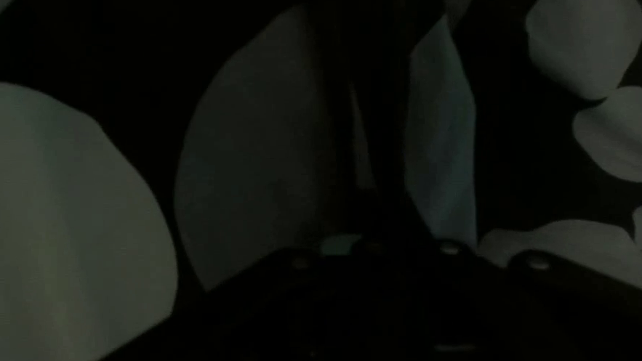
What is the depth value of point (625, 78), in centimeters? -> 23.6
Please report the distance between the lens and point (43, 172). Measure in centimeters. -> 15.2
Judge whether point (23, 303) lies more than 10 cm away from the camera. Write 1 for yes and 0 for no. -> 1
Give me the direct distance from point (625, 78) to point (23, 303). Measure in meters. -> 0.246
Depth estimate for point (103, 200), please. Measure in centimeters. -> 15.4
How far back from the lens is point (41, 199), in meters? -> 0.152
